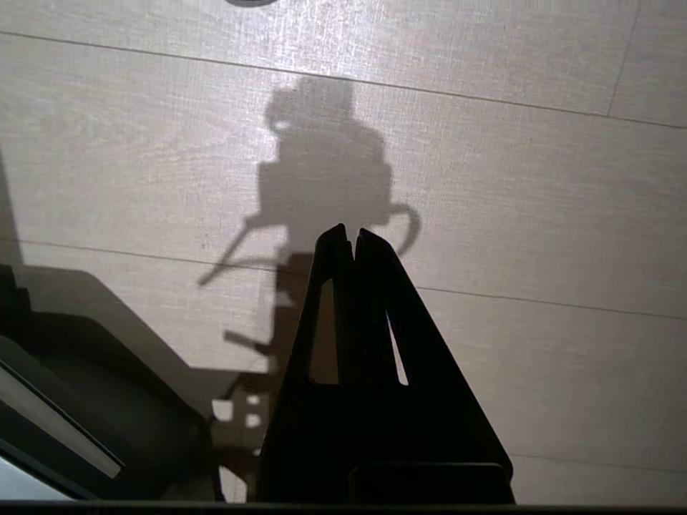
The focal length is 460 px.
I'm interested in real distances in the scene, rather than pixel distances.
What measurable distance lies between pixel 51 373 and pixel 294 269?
0.784 feet

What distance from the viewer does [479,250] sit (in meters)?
0.491

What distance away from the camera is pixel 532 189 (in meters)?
0.477

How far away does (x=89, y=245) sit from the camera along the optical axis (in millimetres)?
458

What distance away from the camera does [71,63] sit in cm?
41.1

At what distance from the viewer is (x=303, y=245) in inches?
18.69

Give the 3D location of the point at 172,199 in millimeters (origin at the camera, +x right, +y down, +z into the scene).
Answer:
(-171, -59, 452)

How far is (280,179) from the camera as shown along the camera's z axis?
45.5cm

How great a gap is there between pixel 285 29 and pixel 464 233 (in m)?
0.264

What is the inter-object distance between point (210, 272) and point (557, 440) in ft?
1.498

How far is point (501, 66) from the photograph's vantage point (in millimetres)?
442

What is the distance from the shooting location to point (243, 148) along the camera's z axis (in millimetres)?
445

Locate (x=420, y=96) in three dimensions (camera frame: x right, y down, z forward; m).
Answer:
(0.072, -0.154, 0.444)

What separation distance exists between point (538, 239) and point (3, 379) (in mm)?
480

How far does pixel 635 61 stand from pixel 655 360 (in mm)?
330

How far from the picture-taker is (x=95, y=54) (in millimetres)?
410

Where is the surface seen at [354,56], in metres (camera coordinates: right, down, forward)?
(0.009, -0.188, 0.430)

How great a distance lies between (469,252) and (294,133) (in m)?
0.217
